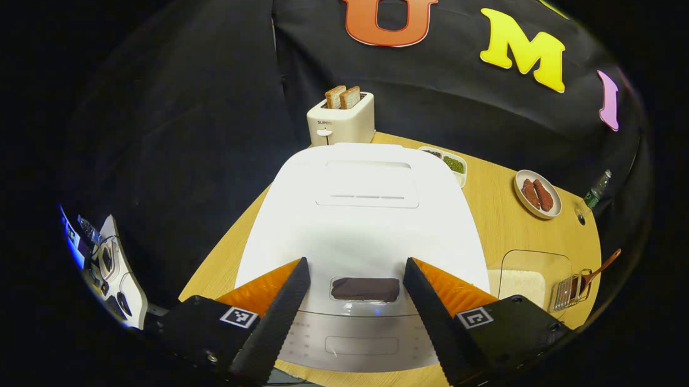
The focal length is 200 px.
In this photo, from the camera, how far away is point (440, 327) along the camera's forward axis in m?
0.071

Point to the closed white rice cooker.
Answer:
(363, 223)

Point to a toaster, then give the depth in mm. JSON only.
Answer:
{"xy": [340, 120], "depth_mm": 379}

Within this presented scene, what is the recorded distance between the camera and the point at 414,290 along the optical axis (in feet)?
0.394

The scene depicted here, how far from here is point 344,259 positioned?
16.2 centimetres

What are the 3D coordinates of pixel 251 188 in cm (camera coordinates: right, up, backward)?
(-38.5, 1.9, -75.9)

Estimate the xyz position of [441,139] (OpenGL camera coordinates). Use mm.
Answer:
(325, 207, -590)

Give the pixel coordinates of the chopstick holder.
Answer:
(566, 291)

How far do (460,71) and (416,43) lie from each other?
160 millimetres

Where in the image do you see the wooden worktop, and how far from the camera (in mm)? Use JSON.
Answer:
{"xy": [503, 230], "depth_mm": 317}

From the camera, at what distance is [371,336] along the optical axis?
11.2 centimetres

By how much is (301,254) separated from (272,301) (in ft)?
0.239

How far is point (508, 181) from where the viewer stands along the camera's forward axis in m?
0.421

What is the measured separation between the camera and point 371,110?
18.90 inches

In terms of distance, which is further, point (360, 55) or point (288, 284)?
point (360, 55)

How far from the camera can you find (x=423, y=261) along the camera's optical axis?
13.8cm

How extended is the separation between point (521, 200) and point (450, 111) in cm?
37.5

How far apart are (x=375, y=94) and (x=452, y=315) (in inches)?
25.76

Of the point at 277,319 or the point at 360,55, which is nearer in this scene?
the point at 277,319

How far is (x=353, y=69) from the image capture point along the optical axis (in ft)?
1.704

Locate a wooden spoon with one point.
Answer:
(611, 259)

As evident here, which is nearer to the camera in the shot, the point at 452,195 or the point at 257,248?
the point at 257,248
